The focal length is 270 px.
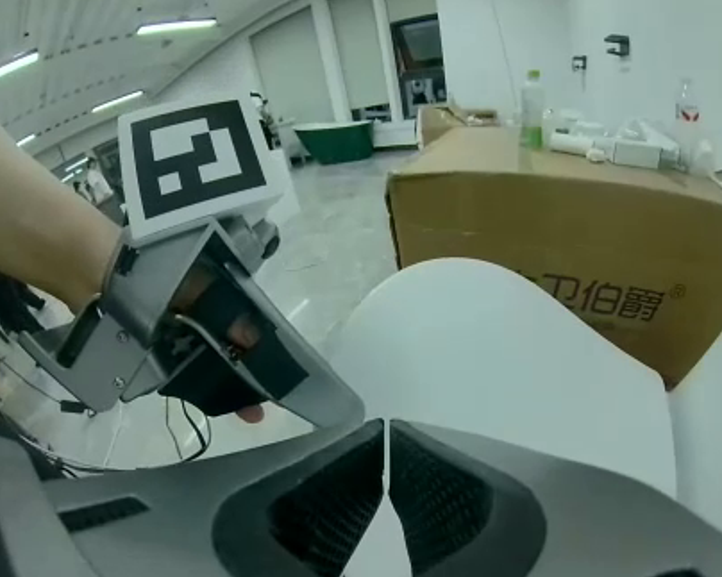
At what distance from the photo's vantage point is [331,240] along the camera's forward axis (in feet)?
5.868

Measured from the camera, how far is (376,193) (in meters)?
2.370

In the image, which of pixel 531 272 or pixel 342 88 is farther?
pixel 342 88

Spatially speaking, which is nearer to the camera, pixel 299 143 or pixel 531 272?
pixel 531 272

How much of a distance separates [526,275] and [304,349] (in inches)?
19.31

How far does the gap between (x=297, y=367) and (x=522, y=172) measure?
17.27 inches

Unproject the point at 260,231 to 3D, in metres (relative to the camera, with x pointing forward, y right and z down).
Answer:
(0.160, -0.062, -0.035)

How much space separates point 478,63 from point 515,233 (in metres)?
3.435

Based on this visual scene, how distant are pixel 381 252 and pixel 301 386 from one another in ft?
4.674

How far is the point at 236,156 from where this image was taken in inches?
4.13

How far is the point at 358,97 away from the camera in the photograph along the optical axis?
363.5 centimetres

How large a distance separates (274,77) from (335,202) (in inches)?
127.65

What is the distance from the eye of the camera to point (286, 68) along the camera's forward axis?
141.13 inches

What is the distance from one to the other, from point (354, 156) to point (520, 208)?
3713 millimetres

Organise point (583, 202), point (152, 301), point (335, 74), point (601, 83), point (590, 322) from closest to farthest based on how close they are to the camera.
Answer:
point (152, 301) → point (583, 202) → point (590, 322) → point (601, 83) → point (335, 74)

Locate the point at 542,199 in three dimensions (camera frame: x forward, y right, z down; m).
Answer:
(0.371, 0.294, -0.149)

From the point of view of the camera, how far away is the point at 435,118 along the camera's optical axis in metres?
2.342

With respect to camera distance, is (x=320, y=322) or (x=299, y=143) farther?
(x=299, y=143)

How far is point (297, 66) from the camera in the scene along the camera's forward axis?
3.518 meters

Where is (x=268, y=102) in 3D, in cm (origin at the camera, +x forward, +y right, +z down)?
(401.6, -162.6, -315.4)

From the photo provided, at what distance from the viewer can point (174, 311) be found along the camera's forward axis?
11.5 cm

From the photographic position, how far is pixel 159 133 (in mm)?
93

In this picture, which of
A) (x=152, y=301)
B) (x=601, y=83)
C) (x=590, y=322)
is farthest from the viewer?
(x=601, y=83)
